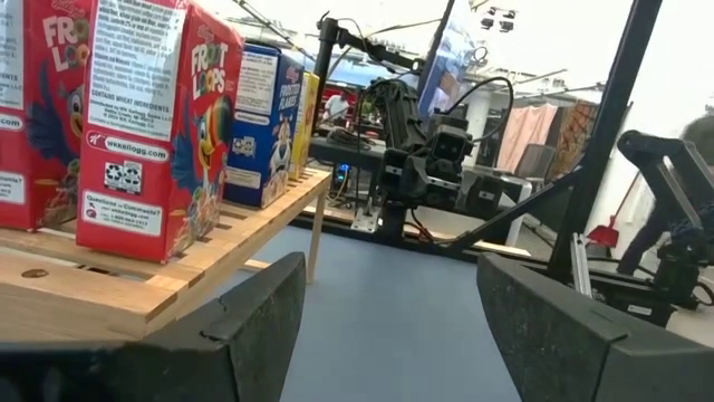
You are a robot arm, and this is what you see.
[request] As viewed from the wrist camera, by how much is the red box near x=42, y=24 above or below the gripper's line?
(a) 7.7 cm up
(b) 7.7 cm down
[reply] a
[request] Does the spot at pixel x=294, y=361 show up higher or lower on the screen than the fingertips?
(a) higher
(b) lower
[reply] b
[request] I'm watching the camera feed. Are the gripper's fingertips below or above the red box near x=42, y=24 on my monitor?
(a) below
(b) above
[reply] a
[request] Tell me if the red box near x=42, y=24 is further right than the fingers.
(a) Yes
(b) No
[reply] b
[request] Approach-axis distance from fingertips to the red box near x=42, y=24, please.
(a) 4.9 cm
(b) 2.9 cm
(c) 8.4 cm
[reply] c
